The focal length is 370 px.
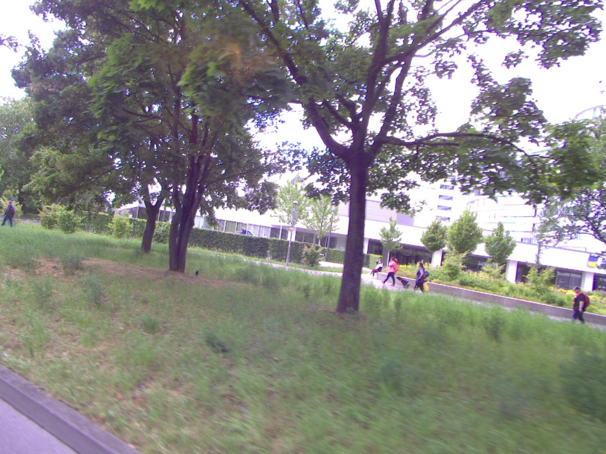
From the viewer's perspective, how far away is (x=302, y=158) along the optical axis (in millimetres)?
11730

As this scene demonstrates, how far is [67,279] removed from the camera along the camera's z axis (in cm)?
764

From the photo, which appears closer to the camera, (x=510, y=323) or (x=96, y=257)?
(x=510, y=323)

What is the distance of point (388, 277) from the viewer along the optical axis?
20.9 meters

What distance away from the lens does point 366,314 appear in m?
7.52

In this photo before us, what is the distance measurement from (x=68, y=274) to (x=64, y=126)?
3.14m

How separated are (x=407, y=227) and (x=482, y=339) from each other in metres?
44.0

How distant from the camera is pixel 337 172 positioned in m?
12.1

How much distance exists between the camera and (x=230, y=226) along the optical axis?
54.2 meters

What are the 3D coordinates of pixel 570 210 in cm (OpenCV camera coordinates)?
(1270, -75, 1846)

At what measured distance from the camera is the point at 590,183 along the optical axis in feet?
25.7

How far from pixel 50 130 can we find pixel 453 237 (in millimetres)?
27210

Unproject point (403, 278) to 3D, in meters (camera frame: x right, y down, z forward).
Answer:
(5.62, 2.81, 21.25)

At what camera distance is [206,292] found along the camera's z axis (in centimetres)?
764

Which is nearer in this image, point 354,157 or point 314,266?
point 354,157

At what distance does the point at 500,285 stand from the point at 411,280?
18.0ft

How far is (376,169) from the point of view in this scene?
11.9 metres

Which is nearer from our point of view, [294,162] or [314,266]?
[294,162]

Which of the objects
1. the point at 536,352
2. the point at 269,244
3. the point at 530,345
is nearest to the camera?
the point at 536,352

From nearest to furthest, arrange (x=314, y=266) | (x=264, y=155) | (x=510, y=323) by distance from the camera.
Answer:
1. (x=510, y=323)
2. (x=264, y=155)
3. (x=314, y=266)

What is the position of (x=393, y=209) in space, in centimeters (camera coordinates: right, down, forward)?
(276, -52, 1168)

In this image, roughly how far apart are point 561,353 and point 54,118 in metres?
10.9

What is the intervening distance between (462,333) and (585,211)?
1498 cm
